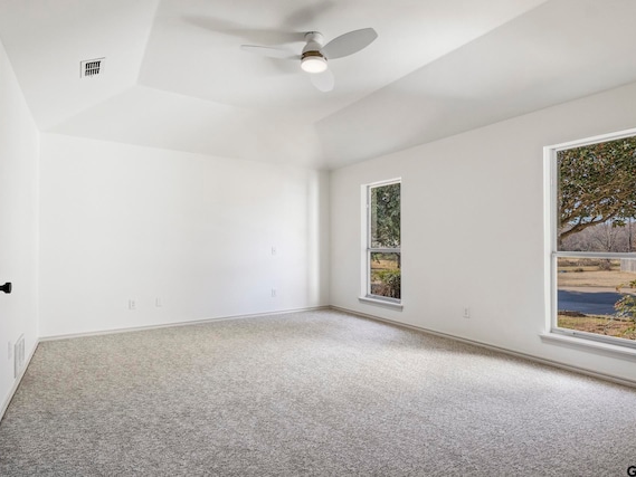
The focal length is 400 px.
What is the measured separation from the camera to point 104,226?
509 centimetres

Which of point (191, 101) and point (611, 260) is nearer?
point (611, 260)

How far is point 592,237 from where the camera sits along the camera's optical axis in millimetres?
3552

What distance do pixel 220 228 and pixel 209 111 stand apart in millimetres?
1775

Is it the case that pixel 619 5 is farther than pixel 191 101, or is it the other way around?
pixel 191 101

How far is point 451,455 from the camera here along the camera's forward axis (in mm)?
2128

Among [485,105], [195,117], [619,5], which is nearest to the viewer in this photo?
[619,5]

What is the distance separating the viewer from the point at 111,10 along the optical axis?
2.58m

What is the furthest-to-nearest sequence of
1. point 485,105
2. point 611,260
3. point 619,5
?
point 485,105 > point 611,260 > point 619,5

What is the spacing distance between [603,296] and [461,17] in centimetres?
267

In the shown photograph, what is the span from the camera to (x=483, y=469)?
1980 millimetres

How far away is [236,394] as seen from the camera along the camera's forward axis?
9.87 feet

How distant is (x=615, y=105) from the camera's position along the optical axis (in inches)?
129

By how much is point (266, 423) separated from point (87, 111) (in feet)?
12.9

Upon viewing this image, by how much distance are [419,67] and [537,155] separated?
1445 mm

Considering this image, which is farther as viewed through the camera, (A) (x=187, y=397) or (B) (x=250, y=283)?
(B) (x=250, y=283)

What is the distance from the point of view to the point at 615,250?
11.1 ft

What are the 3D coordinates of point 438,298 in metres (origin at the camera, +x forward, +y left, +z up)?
(4.94, -1.51, -0.76)

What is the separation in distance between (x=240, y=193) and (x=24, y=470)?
4.52 metres

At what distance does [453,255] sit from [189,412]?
3379 mm

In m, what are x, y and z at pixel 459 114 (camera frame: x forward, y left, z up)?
(4.31, -1.55, 1.36)

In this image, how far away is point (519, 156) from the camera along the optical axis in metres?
4.02

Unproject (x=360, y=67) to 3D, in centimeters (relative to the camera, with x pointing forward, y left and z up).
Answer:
(374, -40, 161)
